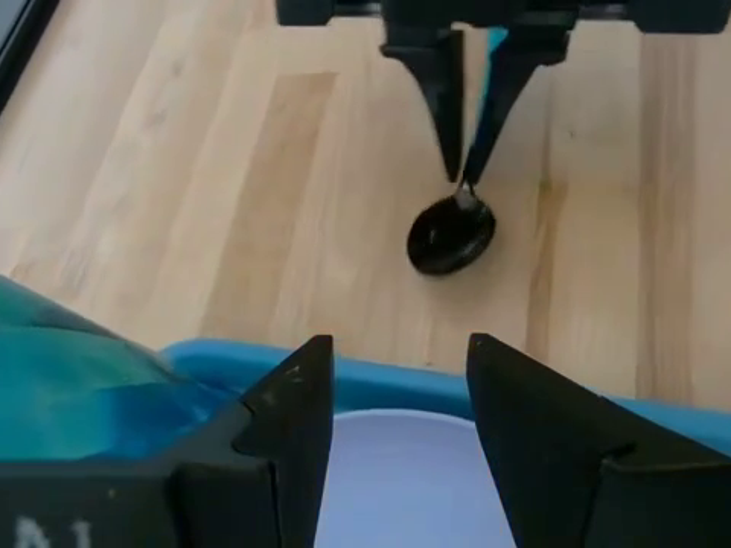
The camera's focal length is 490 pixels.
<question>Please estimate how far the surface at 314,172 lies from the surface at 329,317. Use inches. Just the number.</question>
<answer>3.9</answer>
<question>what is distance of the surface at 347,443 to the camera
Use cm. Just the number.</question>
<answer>22.3</answer>
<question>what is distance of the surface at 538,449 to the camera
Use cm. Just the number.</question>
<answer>7.4</answer>
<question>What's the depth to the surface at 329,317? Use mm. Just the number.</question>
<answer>277</answer>
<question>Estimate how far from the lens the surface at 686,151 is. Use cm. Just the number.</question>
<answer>25.1</answer>
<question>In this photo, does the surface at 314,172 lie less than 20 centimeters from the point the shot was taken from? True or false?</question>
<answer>false</answer>
